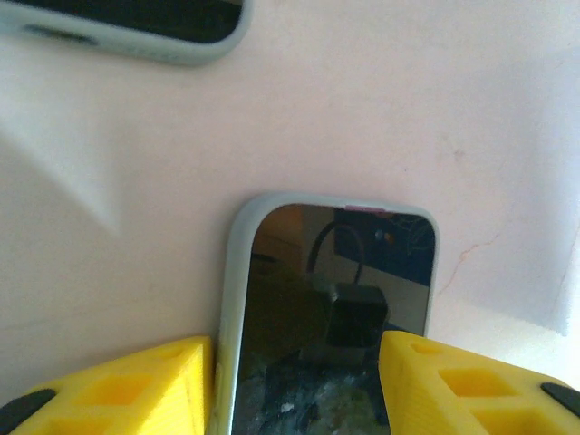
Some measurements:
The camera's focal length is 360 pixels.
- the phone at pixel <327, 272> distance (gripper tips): 0.9 in
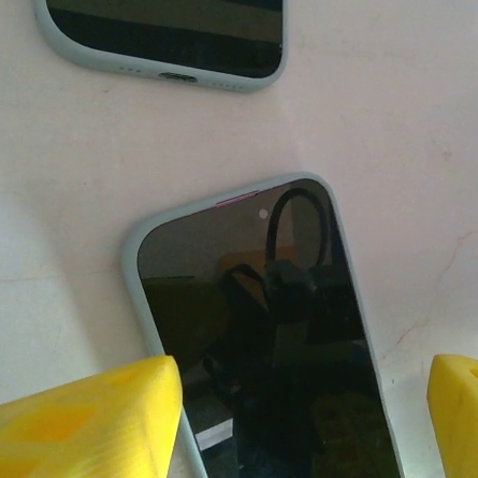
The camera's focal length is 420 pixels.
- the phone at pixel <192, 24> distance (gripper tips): 4.1 in
